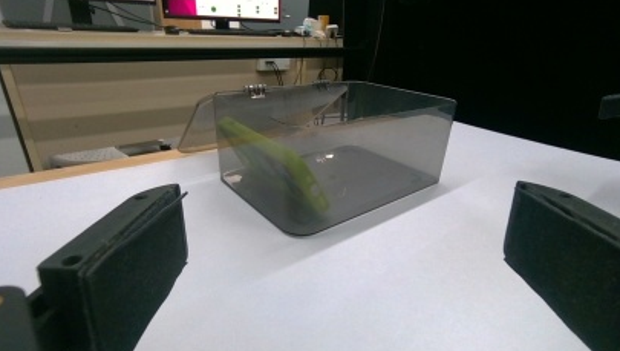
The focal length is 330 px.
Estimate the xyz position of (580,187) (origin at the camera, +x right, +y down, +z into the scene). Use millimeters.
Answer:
(333, 15, 406)

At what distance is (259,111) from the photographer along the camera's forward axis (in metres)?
0.40

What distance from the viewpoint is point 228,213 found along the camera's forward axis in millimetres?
314

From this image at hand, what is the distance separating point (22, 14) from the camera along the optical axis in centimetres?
165.5

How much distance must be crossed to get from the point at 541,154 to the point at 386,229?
1.242 feet

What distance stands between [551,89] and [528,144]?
31.00 inches

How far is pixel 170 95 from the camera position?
1.39 meters

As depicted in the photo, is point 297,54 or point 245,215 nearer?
point 245,215

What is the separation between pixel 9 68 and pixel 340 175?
1.31 m

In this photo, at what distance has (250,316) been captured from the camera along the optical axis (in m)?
0.20

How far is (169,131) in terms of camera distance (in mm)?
1447

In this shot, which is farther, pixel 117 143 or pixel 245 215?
pixel 117 143

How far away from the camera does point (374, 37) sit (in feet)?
4.83

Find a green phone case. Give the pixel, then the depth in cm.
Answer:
(280, 164), 26.3 cm

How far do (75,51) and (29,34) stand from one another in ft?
1.04

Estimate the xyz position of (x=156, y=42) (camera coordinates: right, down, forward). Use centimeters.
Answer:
(-58.7, -51.1, 125.8)

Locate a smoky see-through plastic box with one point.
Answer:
[412,135]

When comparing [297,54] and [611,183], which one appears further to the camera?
[297,54]

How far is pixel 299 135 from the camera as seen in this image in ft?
0.80
